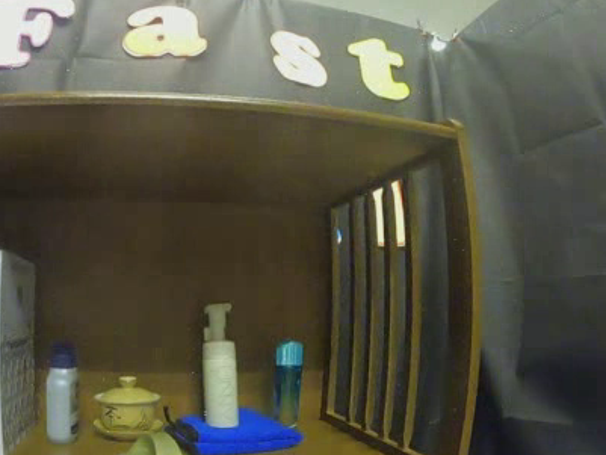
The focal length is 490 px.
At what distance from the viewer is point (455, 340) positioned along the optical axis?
441 mm

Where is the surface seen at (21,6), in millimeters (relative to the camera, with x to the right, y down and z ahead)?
(-755, -815, 1185)

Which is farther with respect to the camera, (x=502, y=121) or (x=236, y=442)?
(x=502, y=121)

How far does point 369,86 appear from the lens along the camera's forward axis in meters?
1.52

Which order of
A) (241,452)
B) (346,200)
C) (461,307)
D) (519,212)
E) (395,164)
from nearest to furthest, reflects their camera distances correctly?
(461,307) < (241,452) < (395,164) < (346,200) < (519,212)

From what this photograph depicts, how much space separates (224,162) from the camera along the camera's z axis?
1.787ft

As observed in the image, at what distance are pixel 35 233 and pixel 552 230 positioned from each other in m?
1.15

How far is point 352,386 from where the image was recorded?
630mm

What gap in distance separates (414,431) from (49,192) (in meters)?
0.58

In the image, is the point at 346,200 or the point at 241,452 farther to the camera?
the point at 346,200

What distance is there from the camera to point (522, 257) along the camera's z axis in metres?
1.21

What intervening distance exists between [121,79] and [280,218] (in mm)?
783

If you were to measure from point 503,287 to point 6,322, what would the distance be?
115.9cm

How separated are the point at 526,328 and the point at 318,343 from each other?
69.1 cm

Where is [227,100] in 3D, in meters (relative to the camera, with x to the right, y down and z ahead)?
(-0.057, -0.124, 0.405)

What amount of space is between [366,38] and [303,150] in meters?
1.29

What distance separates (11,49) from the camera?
113.2 centimetres

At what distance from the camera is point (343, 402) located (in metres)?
0.67

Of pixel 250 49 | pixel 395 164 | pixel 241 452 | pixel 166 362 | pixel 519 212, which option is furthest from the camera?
pixel 250 49

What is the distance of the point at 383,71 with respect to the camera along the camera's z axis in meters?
1.56

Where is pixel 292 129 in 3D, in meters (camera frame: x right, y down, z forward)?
(-0.006, -0.105, 0.459)

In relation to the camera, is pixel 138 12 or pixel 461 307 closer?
pixel 461 307

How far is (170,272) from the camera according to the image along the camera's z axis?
2.247 feet
